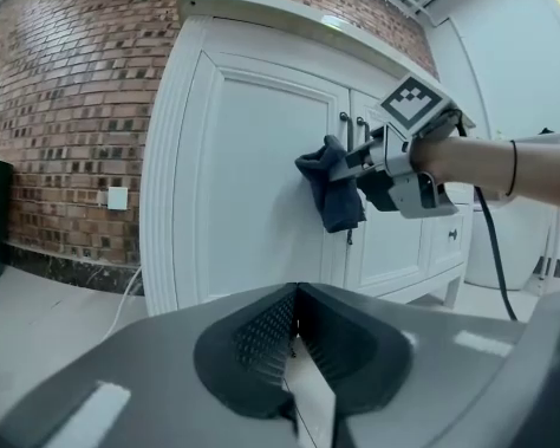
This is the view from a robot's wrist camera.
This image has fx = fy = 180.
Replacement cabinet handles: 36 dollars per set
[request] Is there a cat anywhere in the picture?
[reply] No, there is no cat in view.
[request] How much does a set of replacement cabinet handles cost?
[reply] 36 dollars
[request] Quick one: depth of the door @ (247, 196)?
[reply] 10.3 inches
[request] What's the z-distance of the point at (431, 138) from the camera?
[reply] 5.4 inches
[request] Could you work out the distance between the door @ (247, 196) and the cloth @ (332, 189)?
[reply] 5.0 inches
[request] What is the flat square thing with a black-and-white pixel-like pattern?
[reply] A printed visual marker
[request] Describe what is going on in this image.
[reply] A hand-held gripper with a black-and-white marker holds a dark blue cloth against a white cabinet near a brick wall, with another gripper's jaws in the foreground.
